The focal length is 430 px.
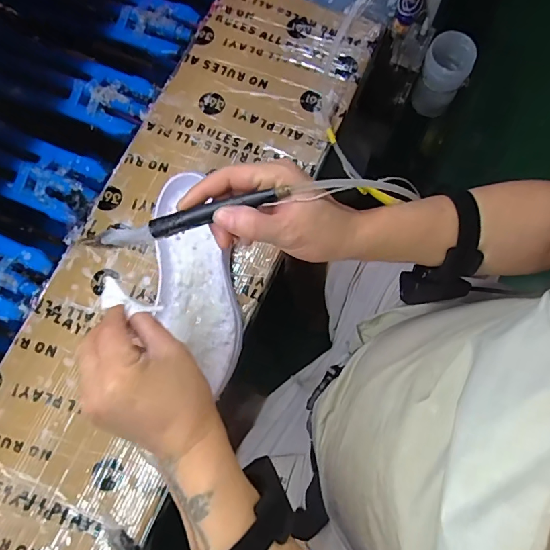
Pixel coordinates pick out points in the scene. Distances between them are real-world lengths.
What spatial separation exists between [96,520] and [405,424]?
14.07 inches

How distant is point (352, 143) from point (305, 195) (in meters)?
0.924

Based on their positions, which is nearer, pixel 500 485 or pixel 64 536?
pixel 500 485

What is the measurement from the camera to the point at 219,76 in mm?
594

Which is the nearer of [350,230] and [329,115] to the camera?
[350,230]

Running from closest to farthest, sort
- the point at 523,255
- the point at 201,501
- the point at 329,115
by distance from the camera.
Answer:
the point at 201,501, the point at 523,255, the point at 329,115

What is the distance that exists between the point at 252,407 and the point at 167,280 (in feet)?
0.832

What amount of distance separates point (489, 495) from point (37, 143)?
0.679 m

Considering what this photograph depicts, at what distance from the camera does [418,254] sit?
38.2 centimetres

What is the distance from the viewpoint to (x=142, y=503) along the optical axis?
1.546 feet

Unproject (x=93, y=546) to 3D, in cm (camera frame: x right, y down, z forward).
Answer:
(-18.7, 28.4, 46.5)

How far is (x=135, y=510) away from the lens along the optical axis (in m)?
0.470

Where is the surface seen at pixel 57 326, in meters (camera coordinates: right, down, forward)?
(-0.251, 0.060, 0.523)

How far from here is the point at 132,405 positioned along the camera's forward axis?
12.48 inches

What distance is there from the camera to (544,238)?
0.374 meters

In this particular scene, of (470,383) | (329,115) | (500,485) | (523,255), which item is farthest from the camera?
(329,115)

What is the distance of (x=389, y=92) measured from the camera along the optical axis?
0.731m

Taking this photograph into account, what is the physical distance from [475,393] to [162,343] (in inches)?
9.29

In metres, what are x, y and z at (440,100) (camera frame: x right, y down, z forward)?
(0.286, -0.299, 0.712)

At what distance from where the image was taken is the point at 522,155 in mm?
1417

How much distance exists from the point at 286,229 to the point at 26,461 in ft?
1.320

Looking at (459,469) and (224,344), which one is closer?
(459,469)

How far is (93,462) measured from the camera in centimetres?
48.6
